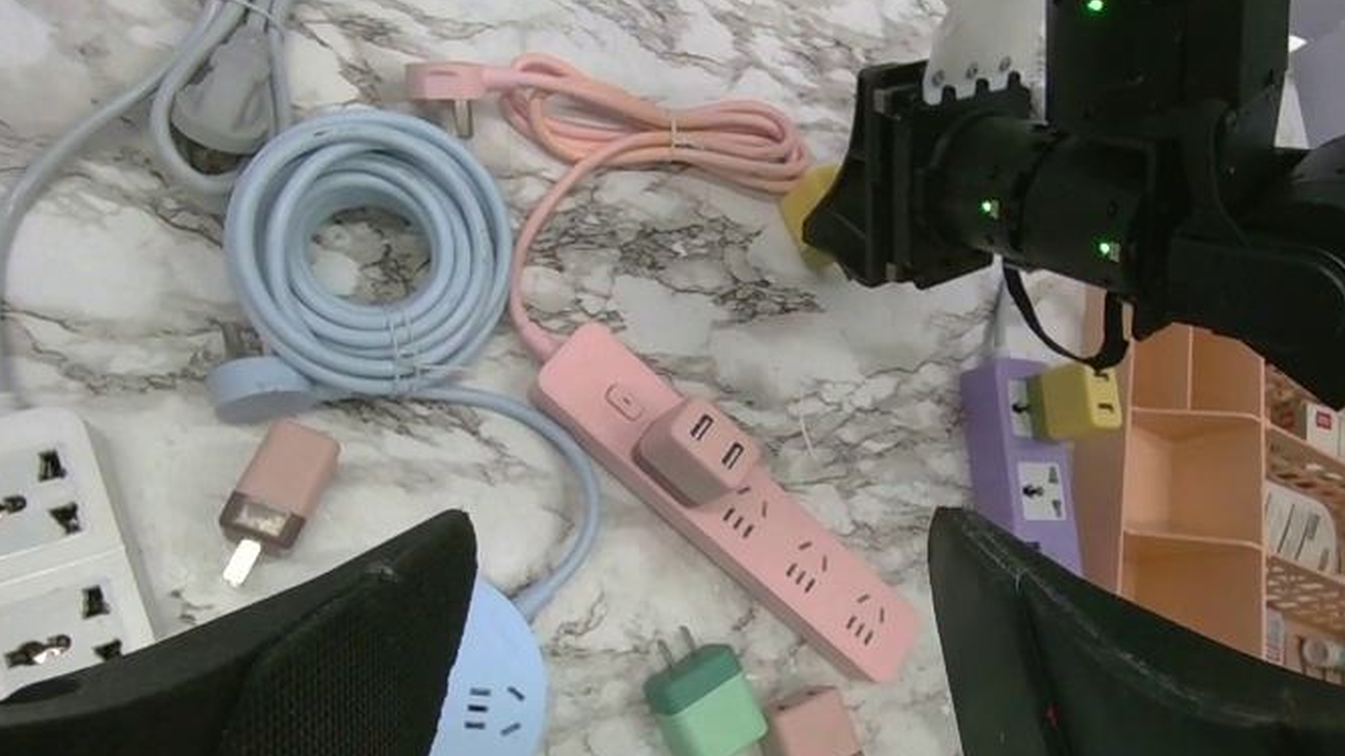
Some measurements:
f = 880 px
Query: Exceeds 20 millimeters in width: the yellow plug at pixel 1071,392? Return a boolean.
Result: true
